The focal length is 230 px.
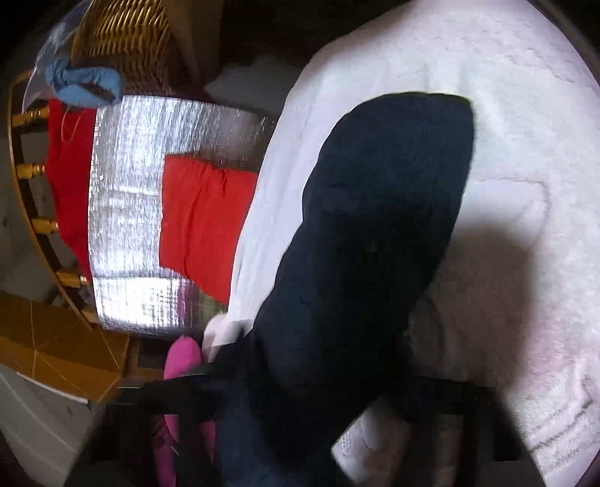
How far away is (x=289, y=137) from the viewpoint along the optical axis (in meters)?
0.278

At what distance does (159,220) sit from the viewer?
65.8 centimetres

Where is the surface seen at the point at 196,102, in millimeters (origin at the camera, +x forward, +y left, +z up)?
(502, 319, 478)

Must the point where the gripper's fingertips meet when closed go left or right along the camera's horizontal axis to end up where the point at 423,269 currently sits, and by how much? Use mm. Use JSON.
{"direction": "right", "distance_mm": 53}

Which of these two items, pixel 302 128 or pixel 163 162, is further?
pixel 163 162

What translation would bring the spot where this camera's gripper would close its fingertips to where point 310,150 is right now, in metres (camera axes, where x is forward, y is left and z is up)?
(0.083, -0.005, 0.150)

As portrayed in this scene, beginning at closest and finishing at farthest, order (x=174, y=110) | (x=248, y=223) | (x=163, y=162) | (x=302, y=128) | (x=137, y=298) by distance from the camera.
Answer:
(x=302, y=128) → (x=248, y=223) → (x=174, y=110) → (x=163, y=162) → (x=137, y=298)

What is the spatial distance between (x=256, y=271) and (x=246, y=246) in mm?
92

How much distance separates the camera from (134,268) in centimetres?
70.0

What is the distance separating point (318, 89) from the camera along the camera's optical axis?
0.207m

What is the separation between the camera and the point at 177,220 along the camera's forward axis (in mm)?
601

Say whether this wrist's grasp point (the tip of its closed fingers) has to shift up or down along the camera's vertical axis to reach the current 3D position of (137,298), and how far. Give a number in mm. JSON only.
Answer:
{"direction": "down", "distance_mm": 111}

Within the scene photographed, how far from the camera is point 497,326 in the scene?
0.193 feet

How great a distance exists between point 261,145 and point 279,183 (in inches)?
18.50

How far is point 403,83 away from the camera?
98 mm

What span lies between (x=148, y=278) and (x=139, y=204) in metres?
0.298

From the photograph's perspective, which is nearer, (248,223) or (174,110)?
(248,223)

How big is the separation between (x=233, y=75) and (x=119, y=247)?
69.6cm

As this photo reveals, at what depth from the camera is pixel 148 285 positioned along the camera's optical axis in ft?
2.480

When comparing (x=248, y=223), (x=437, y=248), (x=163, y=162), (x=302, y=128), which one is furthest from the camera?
(x=163, y=162)

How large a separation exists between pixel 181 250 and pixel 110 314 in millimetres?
553

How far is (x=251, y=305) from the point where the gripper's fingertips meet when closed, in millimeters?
240

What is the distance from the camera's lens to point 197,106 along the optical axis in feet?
1.675

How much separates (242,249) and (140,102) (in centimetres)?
58.2

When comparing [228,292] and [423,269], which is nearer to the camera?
[423,269]

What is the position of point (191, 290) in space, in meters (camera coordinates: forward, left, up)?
(0.843, 0.456, -0.112)

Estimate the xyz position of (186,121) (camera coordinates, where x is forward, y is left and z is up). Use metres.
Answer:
(0.526, 0.354, 0.422)
